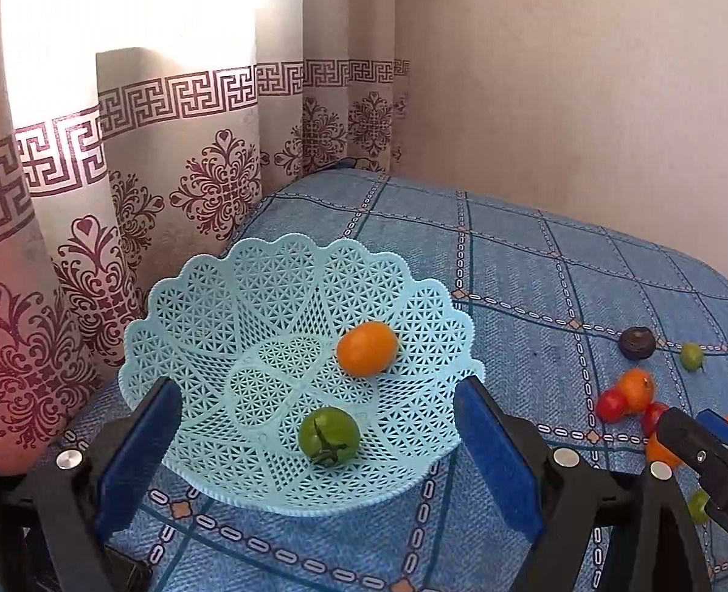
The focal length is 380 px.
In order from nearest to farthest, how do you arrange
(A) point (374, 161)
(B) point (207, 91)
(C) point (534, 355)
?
1. (C) point (534, 355)
2. (B) point (207, 91)
3. (A) point (374, 161)

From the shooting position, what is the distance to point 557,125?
941 millimetres

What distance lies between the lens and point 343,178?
21.29 inches

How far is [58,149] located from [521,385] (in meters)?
0.357

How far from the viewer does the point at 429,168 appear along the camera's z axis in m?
1.144

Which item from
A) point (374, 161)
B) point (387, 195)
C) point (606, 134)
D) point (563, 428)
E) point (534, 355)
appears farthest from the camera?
point (606, 134)

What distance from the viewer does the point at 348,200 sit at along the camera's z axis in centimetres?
48.0

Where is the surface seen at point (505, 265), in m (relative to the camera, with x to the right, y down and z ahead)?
(0.156, -0.032, 0.390)

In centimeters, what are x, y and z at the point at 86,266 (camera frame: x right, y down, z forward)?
(-18.8, -1.9, 20.4)

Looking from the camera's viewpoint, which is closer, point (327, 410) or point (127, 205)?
point (327, 410)

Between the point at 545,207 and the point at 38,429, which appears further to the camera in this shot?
the point at 545,207

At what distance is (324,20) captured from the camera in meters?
0.480

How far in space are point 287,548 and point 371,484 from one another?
58 mm

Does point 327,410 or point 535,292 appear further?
point 535,292

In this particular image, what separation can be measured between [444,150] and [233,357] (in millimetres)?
1040

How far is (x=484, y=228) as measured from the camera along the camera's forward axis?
455 millimetres

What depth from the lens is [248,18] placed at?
1.040 feet

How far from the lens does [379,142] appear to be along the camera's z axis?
0.779 meters

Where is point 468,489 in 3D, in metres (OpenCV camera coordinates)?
(0.066, 0.116, 0.199)

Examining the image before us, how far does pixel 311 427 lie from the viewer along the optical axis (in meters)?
0.191

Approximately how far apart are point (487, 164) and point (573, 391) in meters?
0.968

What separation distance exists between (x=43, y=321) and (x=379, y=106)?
745mm

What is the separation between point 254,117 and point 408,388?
339mm
